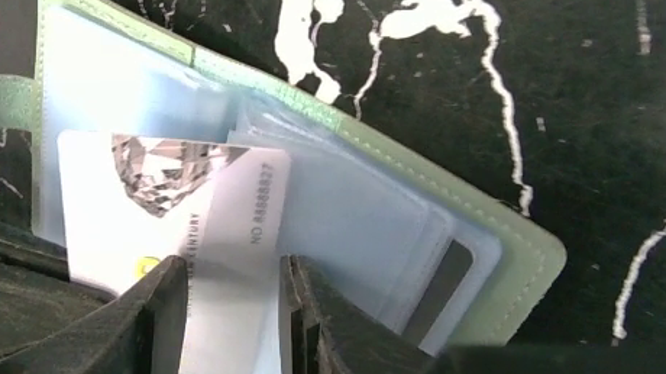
lateral offset of the card holder near (371, 212) from the gripper fingers? I need to move sideways to line up with the card holder near (371, 212), and the move is 3.3 cm to the right.
What's the z-distance of the card holder near (371, 212) from the camera? The z-distance from the camera to the card holder near (371, 212) is 13.3 cm.
